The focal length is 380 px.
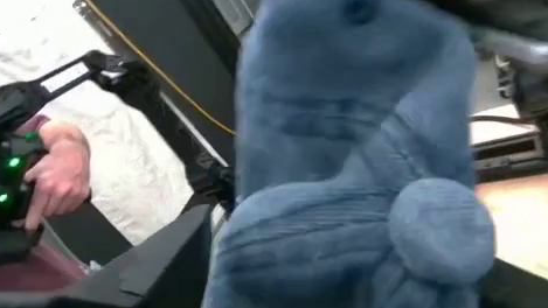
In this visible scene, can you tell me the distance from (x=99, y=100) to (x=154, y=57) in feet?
1.97

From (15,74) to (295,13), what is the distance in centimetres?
237.3

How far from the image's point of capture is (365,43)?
8.3 cm

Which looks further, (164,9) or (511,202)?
(164,9)

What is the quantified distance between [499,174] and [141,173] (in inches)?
83.99

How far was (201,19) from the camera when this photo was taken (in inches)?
22.18

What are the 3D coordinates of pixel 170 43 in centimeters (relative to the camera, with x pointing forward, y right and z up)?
(283.1, -79.5, 83.9)

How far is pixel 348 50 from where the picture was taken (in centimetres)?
8.3

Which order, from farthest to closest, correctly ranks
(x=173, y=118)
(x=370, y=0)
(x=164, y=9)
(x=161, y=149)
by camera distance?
(x=164, y=9), (x=161, y=149), (x=173, y=118), (x=370, y=0)

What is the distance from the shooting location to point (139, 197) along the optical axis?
90.16 inches

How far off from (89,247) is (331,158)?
219.2 cm

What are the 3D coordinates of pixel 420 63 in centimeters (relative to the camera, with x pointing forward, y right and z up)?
(8.1, 3.1, 1.9)

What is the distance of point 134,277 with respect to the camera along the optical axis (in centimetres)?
6.3

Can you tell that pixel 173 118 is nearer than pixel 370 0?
No

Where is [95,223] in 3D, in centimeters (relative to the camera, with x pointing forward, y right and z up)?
(201.8, -98.8, -38.4)

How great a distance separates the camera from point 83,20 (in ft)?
7.69

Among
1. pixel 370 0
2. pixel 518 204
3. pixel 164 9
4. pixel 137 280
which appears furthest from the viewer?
pixel 164 9

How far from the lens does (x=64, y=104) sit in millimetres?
2076

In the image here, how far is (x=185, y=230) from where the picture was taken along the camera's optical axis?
0.275ft

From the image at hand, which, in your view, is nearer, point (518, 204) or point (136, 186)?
point (518, 204)

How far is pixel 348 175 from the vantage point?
79 mm

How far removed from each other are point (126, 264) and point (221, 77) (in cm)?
325.2

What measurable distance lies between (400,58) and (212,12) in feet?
1.73
